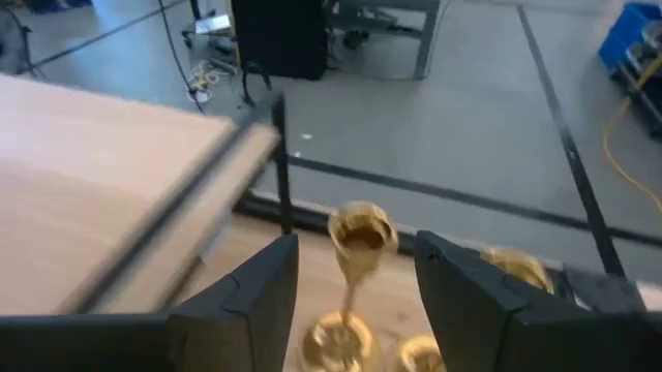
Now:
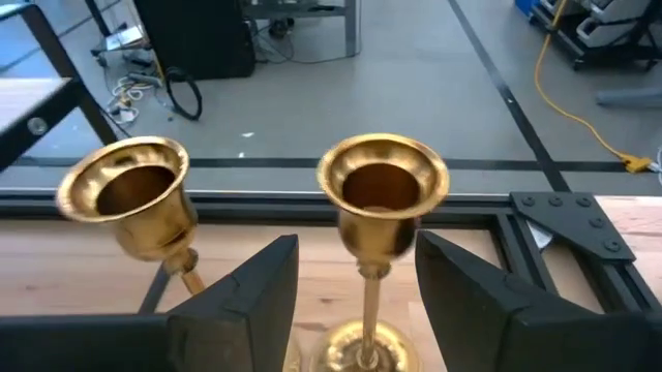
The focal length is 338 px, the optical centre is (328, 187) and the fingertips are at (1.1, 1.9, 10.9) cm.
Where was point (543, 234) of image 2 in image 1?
[585, 304]
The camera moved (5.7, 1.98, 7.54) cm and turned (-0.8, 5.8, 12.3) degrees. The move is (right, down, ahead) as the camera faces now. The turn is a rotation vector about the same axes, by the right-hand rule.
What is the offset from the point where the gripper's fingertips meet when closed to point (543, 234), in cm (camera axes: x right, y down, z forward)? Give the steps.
Same point in image 1: (585, 304)
Lens distortion: small
Without the rotation = (585, 304) rotated by (0.8, -5.8, -12.3) degrees = (551, 241)
Disparity in x = 551 − 543 = 8 px, too small to triangulate
Estimated depth ≈ 24.2 cm
Right of the camera ≈ 15.6 cm
Down from the camera ≈ 3.4 cm
Offset = (right, down, depth) − fingertips = (15.6, 3.4, 24.2) − (1.1, 1.9, 10.9) = (14.5, 1.5, 13.3) cm
Would the fingertips close on that exact spot? no
